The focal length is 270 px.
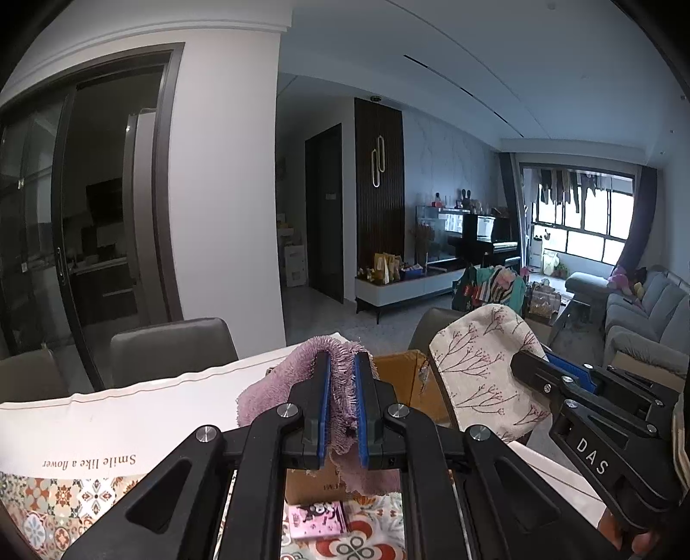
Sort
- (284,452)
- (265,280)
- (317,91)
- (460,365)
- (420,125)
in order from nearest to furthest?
(284,452) → (460,365) → (265,280) → (317,91) → (420,125)

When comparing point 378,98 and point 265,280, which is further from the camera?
point 378,98

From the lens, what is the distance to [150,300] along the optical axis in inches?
50.07

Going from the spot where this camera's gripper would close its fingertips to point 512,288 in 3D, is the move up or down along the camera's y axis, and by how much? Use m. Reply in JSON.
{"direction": "up", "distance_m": 0.058}

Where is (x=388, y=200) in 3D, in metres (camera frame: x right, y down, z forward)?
(0.503, -1.006, 2.724)

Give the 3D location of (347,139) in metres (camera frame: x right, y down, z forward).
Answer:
(0.063, -1.624, 2.463)

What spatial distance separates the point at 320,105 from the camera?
2467mm

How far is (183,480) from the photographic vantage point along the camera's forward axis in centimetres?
4.7

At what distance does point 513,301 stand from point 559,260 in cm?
437.1

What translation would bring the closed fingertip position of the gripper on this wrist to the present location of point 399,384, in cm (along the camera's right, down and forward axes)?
(9.4, 11.3, 27.5)

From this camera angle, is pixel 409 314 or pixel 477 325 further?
pixel 409 314

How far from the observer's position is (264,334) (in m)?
1.546

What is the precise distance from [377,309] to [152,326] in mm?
2183

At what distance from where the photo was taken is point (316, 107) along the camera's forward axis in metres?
2.526

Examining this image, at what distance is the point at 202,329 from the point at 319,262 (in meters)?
2.928

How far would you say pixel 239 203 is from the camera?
127.0 cm

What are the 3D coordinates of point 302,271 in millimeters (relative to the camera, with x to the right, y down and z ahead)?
(-556, -318, 3770)

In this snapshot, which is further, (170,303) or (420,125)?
(420,125)

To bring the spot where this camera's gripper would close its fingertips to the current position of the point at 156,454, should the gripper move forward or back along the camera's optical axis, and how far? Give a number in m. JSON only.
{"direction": "forward", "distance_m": 0.183}

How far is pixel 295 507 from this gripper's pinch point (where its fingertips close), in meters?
0.271

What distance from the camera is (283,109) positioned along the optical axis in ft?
8.252

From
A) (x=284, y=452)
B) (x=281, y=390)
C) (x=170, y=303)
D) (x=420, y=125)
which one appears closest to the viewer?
(x=284, y=452)

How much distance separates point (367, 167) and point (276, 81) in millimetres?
1488

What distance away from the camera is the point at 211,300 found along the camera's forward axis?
4.328ft

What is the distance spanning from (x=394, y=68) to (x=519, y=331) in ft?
8.934

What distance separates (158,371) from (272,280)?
3.263 ft

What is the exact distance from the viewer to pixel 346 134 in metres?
2.442
